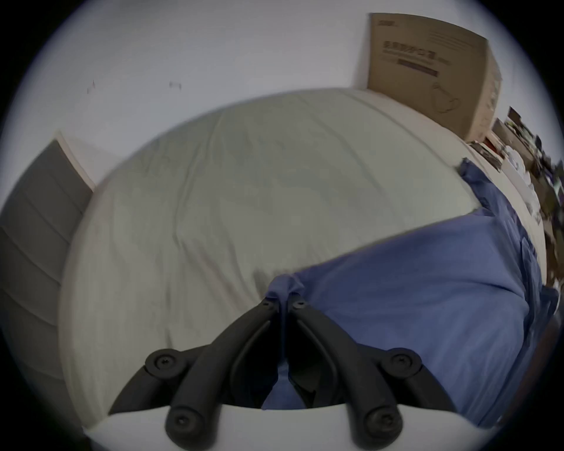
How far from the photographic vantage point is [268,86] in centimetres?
53.2

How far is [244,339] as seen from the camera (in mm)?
60

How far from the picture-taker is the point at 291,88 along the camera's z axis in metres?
0.564

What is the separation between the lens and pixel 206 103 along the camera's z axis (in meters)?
0.499

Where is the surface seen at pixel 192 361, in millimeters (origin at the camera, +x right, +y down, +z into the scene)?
(-36, 54, 45)

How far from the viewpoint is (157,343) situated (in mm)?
154

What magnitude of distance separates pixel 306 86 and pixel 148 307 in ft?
2.998

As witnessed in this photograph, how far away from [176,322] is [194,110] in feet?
2.307

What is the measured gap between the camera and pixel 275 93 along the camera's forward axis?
0.565 meters

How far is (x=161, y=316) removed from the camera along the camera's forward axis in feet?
0.606

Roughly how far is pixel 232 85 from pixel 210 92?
90 millimetres

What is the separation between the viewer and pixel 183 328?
172mm

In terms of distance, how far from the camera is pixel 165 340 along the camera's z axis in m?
0.159

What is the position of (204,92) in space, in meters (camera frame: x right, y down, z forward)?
(-0.302, -0.517, 0.464)

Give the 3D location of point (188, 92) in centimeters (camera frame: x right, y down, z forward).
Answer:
(-35.9, -51.5, 43.4)
